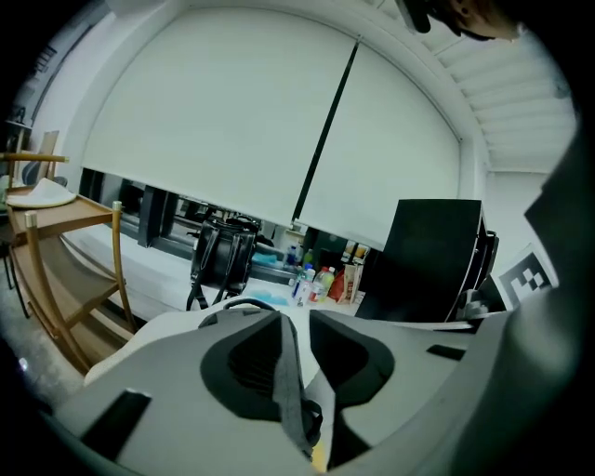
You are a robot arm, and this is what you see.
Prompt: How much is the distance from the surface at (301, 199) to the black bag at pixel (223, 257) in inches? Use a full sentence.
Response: The segment joining the surface at (301, 199) and the black bag at pixel (223, 257) has a length of 17.8 inches.

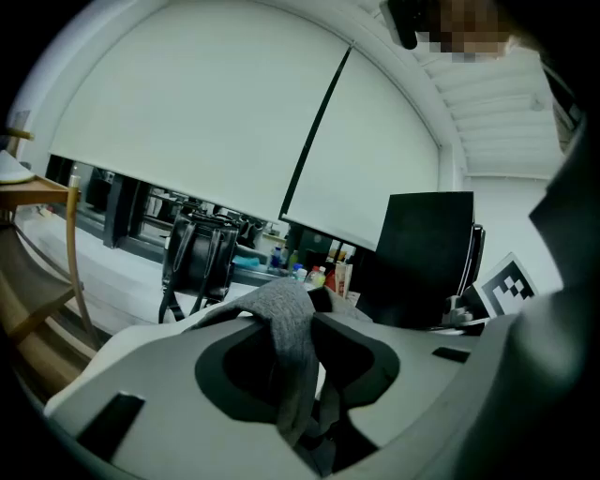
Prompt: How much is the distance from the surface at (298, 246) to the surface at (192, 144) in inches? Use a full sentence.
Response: The segment joining the surface at (298, 246) and the surface at (192, 144) has a length of 41.0 inches.

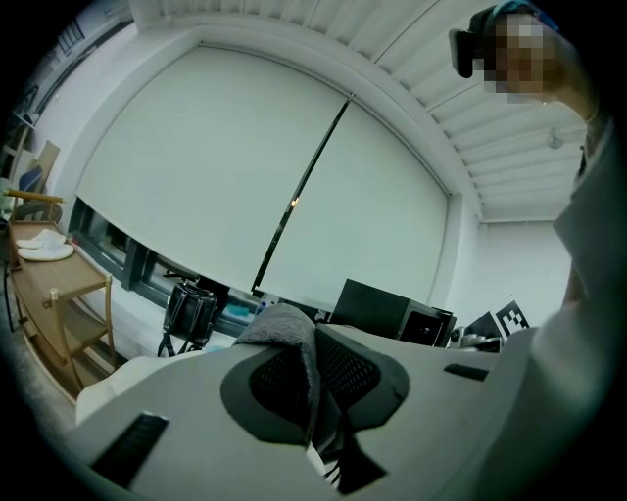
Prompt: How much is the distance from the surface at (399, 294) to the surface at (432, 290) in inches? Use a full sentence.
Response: The segment joining the surface at (399, 294) and the surface at (432, 290) has a length of 24.4 inches.

